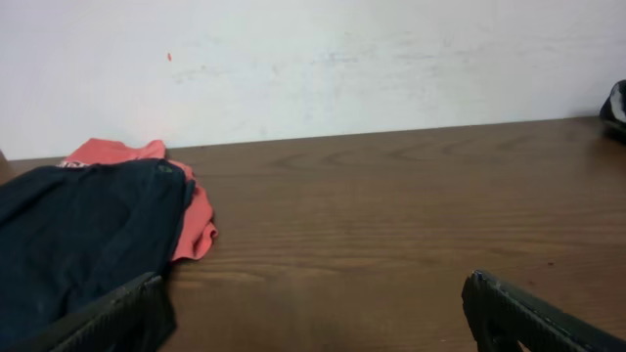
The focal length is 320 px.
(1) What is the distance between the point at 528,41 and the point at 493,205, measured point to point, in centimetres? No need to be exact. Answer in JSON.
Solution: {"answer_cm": 37}
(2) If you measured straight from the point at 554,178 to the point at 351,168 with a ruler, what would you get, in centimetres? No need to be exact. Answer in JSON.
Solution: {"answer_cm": 29}
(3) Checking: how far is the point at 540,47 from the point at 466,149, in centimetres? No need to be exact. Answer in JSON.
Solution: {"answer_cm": 25}
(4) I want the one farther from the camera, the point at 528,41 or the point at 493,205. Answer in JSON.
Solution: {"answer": "point at 528,41"}
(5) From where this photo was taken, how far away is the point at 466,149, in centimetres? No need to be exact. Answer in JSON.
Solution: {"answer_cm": 55}
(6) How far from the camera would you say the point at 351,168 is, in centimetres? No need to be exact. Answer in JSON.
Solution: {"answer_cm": 51}
